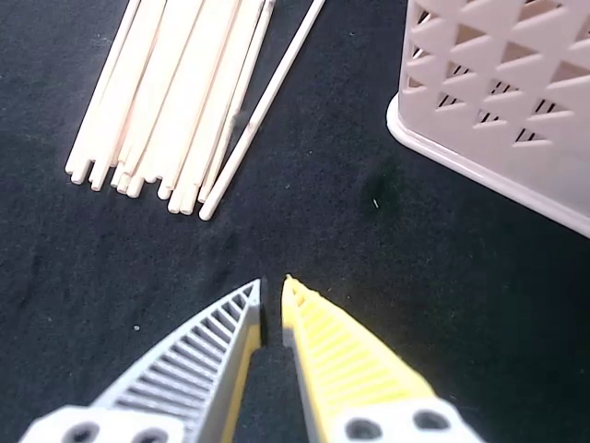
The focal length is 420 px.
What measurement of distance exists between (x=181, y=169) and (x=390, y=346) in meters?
0.122

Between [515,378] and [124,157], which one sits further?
[124,157]

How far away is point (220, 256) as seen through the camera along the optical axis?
0.182 metres

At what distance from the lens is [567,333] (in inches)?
5.97

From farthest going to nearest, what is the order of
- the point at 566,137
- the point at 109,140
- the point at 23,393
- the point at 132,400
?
the point at 109,140 → the point at 23,393 → the point at 566,137 → the point at 132,400

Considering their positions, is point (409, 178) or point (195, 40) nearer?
point (409, 178)

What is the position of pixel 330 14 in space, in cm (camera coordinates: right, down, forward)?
(2.4, -10.8, 22.6)

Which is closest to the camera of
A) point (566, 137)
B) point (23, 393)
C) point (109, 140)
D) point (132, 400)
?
point (132, 400)

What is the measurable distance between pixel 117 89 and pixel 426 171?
0.164 meters

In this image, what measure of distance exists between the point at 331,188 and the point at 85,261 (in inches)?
4.55

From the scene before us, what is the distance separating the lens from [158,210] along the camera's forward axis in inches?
7.66

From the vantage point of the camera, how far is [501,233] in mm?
169

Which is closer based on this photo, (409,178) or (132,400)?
(132,400)

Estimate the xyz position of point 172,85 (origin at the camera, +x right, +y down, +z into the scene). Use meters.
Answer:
(-0.059, -0.068, 0.220)

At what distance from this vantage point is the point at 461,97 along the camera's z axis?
15.1cm

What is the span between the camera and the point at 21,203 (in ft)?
0.680

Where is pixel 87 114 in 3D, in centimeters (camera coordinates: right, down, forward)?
(-10.4, -5.3, 22.1)

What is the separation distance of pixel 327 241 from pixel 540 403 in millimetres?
94

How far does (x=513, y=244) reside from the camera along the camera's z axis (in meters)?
0.167

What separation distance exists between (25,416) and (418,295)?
16.4cm

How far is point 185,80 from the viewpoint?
22.0cm

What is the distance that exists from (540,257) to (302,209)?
0.096 metres

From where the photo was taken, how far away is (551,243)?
0.540 ft
